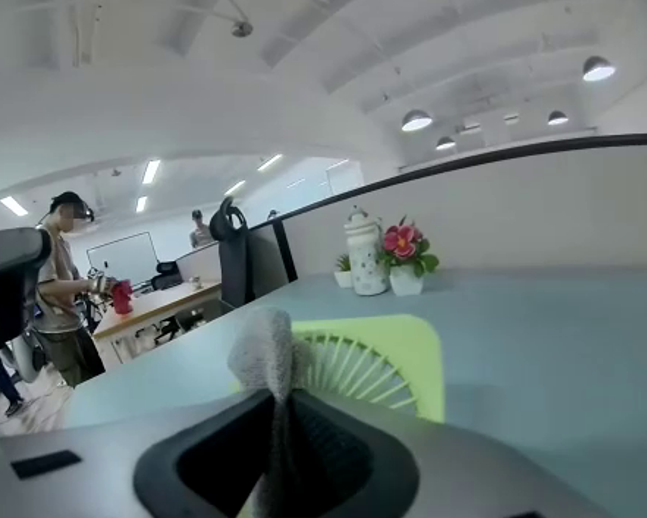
(1) Give me the depth of the fan seen at (x=382, y=357). Report lengths in cm.
Solution: 11.0 centimetres or so.
(2) Give me the depth of the cloth seen at (x=261, y=347). Report lengths in cm.
Solution: 10.6 centimetres or so.
(3) Give me the depth of the spot at pixel (x=410, y=357). Report lengths in cm.
Solution: 10.5 centimetres or so.
(4) Give me the depth of the spot at pixel (x=473, y=264). Report lengths in cm.
Solution: 49.7 centimetres or so.
(5) Give me the depth of the spot at pixel (x=332, y=113). Report lengths in cm.
Solution: 401.5 centimetres or so.
